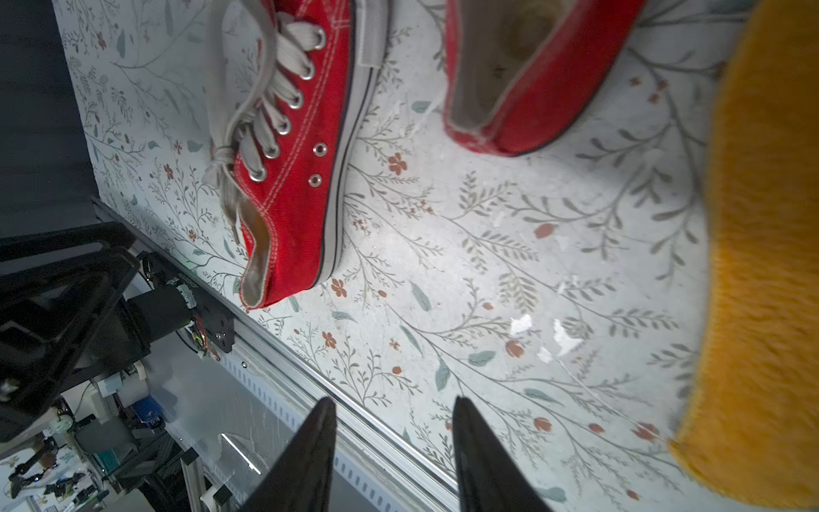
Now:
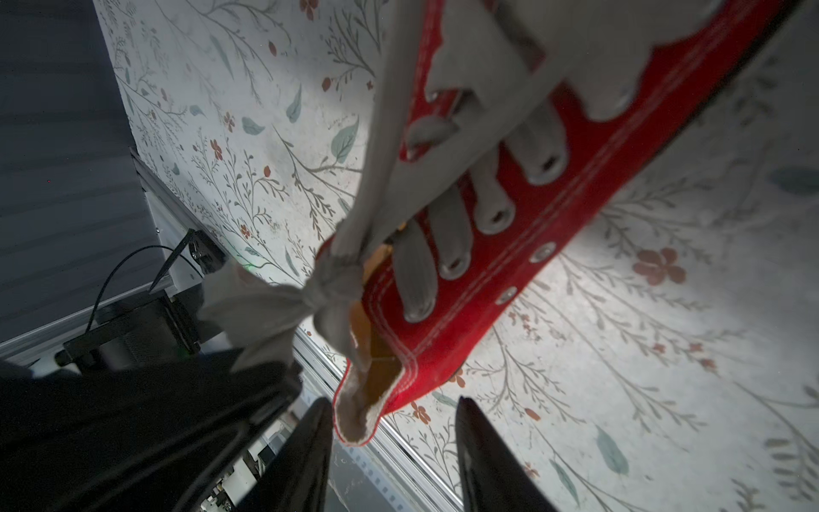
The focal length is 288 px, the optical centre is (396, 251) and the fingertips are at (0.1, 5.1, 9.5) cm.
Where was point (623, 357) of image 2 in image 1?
[403, 224]
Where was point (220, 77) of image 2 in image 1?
[171, 116]
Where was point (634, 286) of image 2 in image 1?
[393, 178]
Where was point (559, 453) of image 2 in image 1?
[402, 316]
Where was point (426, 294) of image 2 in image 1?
[258, 164]
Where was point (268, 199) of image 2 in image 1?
[209, 199]
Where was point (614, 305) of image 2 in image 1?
[390, 194]
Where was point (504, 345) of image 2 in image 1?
[357, 247]
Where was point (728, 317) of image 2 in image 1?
[426, 179]
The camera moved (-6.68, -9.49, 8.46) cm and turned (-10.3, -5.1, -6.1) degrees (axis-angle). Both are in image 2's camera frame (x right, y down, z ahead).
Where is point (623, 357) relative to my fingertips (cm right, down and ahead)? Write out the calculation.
In image 1: (403, 224)
Lens distortion: small
Corrected for the turn = (403, 224) rotated by (10.3, 5.1, 6.1) degrees = (435, 172)
Shift in x = 435 - 623 = -188 px
Pixels from centre = 435 - 396 = 39 px
Depth = (focal length · move right - pixels from centre · move ahead) / shift = (288 · (-6.68) - 39 · 8.46) / (-188) = (-1923.84 - 329.94) / (-188) = -2253.78 / (-188) = 12.0 cm
Right of the camera ≈ 9.5 cm
Down from the camera ≈ 4.2 cm
From the fingertips = (right, down, depth) - fingertips = (9.5, 4.2, 12.0) - (0.1, 5.1, 9.5) = (9.4, -0.9, 2.5) cm
If I closed now, would that point be between the fingertips? no
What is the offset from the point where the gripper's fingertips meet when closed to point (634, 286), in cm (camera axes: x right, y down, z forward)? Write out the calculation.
In image 1: (393, 178)
Lens distortion: small
Corrected for the turn = (393, 178) rotated by (10.3, 5.1, 6.1) degrees = (431, 121)
Shift in x = 431 - 634 = -203 px
Pixels from centre = 431 - 396 = 35 px
Depth = (focal length · move right - pixels from centre · move ahead) / shift = (288 · (-6.68) - 35 · 8.46) / (-203) = (-1923.84 - 296.1) / (-203) = -2219.94 / (-203) = 10.9 cm
Right of the camera ≈ 9.1 cm
Down from the camera ≈ 1.2 cm
From the fingertips = (right, down, depth) - fingertips = (9.1, 1.2, 10.9) - (0.1, 5.1, 9.5) = (9.0, -3.9, 1.4) cm
If I closed now, would that point be between the fingertips? no
